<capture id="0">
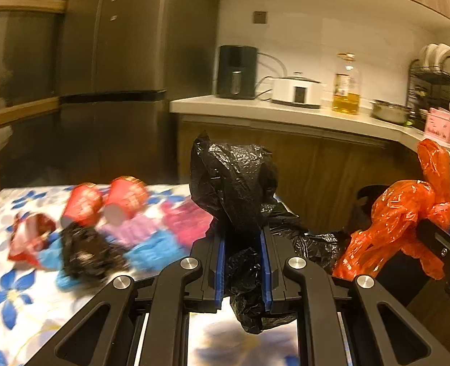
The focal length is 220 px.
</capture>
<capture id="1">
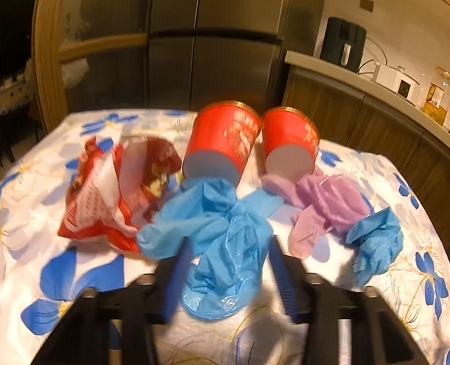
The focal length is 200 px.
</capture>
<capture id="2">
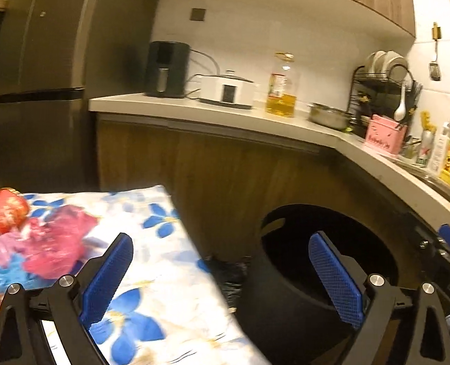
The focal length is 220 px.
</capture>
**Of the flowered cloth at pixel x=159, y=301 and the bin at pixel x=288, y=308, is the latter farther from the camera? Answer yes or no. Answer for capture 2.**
No

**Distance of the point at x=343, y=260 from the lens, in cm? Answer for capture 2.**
Approximately 8.1cm

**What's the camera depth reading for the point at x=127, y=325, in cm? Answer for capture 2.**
Approximately 17.7cm

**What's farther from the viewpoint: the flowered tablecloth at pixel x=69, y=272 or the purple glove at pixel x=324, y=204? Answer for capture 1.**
The purple glove

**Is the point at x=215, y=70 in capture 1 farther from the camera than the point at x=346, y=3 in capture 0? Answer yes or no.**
No

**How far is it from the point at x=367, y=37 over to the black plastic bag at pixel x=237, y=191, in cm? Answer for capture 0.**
Approximately 152.2cm

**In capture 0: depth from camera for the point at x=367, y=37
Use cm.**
Approximately 95.7cm

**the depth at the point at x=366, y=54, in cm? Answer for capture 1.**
Approximately 77.6cm

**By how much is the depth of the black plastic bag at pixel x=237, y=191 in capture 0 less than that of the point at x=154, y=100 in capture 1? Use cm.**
91.4cm

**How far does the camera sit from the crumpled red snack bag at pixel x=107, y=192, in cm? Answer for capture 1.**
Approximately 9.5cm

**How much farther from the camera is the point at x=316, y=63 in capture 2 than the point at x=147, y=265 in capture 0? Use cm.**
84.6cm

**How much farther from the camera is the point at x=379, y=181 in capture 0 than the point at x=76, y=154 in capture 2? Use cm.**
11.7cm

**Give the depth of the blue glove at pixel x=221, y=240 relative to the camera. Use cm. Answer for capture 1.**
Approximately 11.9cm

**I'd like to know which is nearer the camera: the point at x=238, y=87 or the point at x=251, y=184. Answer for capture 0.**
The point at x=251, y=184

